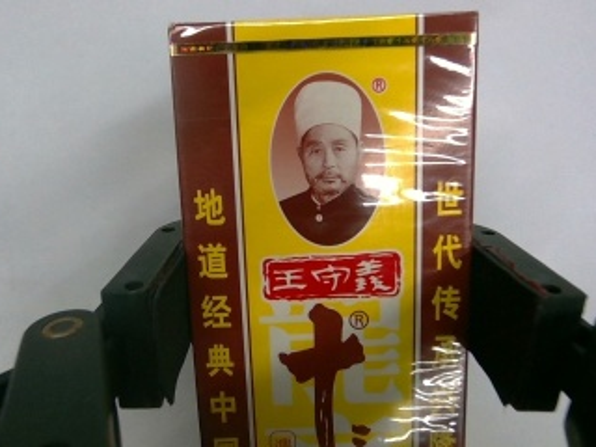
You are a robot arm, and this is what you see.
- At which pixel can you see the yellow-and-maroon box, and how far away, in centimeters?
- <323, 187>, 7.4 centimetres
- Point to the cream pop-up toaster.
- I don't see any cream pop-up toaster in this image.
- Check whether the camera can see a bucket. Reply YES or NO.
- NO
